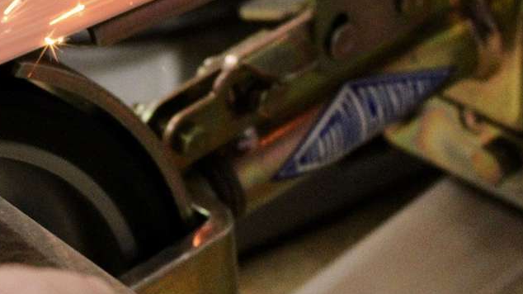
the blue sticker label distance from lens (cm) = 87.7
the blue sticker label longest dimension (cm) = 9.0
